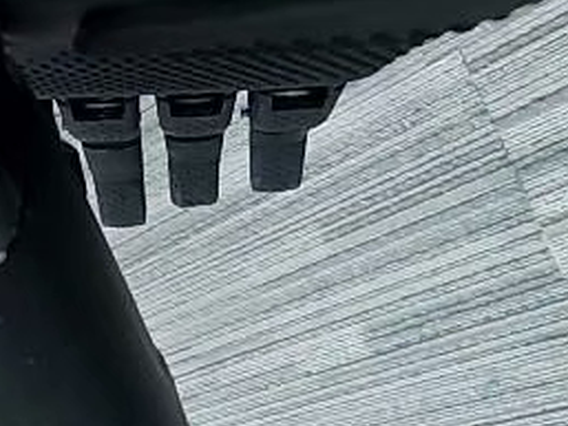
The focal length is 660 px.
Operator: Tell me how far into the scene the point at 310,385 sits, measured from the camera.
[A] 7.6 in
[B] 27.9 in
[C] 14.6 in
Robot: B
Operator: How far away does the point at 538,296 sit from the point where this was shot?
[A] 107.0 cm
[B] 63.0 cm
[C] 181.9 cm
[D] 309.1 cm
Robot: B
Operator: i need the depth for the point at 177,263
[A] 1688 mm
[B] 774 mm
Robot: B
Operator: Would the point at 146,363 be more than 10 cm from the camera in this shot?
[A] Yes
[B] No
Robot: B
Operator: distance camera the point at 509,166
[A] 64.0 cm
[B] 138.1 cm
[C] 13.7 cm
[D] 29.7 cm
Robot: A
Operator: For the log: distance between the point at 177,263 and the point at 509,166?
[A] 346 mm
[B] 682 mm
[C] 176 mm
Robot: A
